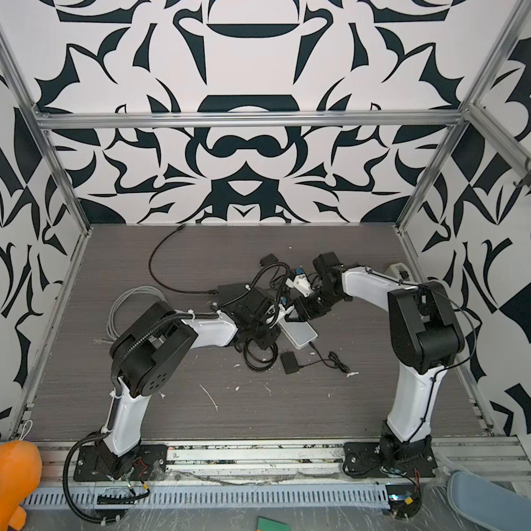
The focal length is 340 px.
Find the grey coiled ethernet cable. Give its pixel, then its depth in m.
(119, 300), 1.016 m
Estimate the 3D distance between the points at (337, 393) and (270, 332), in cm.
23.0
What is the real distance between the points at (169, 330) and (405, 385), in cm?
43.4
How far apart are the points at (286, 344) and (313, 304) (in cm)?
14.9
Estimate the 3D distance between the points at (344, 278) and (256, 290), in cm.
19.8
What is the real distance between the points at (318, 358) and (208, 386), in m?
0.30
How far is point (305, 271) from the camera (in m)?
0.92
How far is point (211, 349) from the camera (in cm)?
93.5
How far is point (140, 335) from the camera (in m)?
0.54
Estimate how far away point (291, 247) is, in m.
1.18
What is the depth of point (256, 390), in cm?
86.3
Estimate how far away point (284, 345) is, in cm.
94.2
